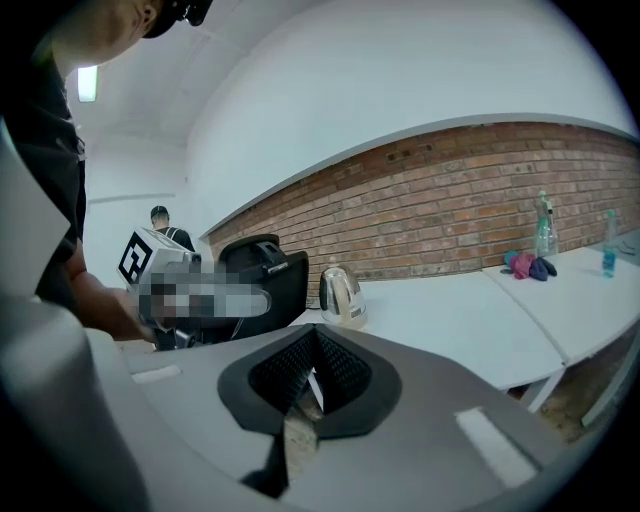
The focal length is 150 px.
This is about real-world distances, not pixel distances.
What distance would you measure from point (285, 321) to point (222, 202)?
4.178 feet

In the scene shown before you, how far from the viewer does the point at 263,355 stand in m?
0.060

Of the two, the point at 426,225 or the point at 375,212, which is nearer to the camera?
the point at 426,225

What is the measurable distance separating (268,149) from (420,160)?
0.918 meters

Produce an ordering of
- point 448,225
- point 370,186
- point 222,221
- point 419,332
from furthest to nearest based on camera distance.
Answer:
point 222,221
point 370,186
point 448,225
point 419,332

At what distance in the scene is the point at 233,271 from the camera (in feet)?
1.680

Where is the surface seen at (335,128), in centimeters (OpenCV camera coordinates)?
(9.3, -61.1, 65.3)

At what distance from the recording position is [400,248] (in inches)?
28.79

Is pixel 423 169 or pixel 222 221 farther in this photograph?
pixel 222 221

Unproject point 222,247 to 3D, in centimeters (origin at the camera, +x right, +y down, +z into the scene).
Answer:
(-120.2, -1.4, 175.1)

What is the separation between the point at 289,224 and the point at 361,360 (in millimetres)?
1085

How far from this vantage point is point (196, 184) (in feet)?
5.385

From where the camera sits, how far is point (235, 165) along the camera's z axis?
3.642 ft

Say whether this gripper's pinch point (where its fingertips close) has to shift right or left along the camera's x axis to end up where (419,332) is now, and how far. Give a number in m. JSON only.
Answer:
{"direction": "right", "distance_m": 0.300}

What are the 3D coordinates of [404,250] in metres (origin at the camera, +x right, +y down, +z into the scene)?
(0.451, 0.010, 0.722)

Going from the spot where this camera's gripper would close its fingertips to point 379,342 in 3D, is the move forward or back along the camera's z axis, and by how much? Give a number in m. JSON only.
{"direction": "back", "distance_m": 0.034}

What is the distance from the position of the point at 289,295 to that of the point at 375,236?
537mm

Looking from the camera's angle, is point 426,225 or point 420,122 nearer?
point 420,122

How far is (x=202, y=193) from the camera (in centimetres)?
155.3

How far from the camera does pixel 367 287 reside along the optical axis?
77.0cm

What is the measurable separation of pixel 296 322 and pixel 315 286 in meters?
0.484

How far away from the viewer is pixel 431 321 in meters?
0.378

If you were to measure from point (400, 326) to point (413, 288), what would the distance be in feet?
0.910

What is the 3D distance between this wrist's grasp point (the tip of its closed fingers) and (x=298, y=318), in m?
0.564

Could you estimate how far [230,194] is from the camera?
1.207 m

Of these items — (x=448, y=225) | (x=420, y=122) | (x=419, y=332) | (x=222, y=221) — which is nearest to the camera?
(x=419, y=332)

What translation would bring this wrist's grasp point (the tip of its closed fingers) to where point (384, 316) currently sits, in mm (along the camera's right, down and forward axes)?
(244, 187, 378)
